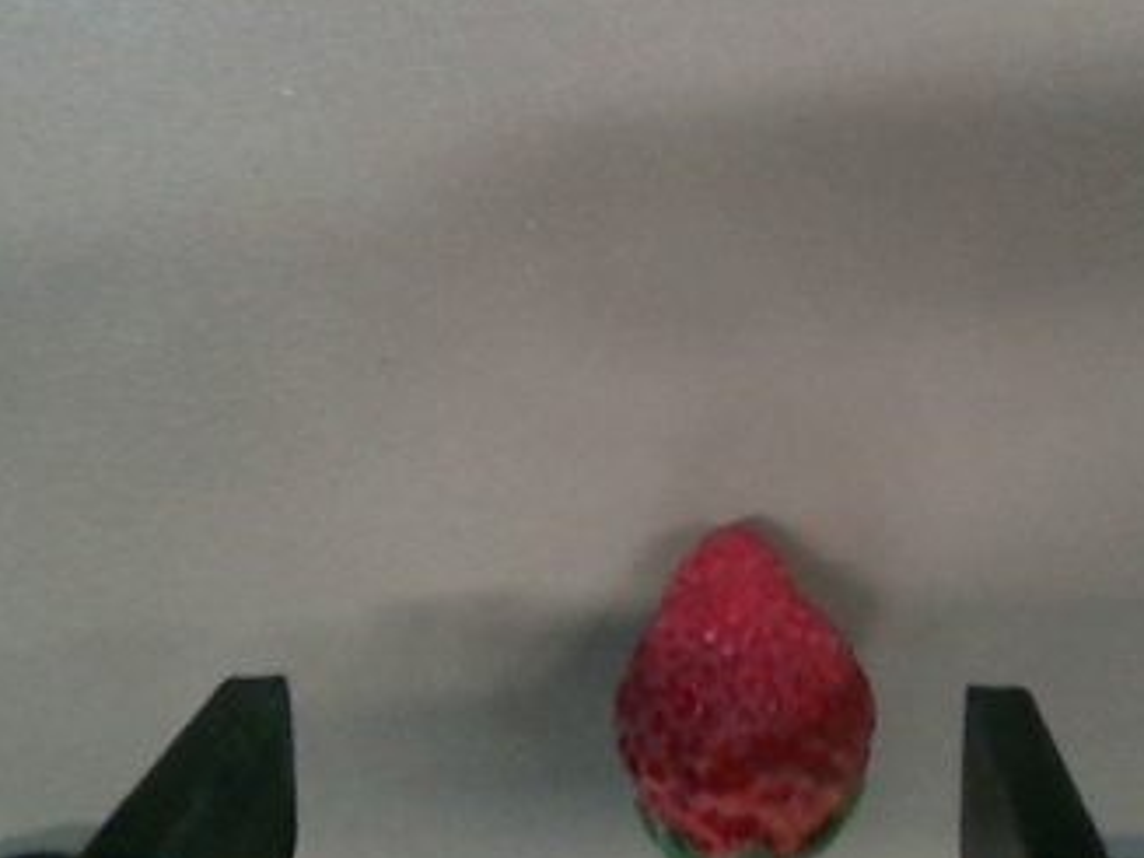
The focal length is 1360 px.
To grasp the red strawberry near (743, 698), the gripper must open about 1 in.
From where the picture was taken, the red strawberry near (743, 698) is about 6 in away.
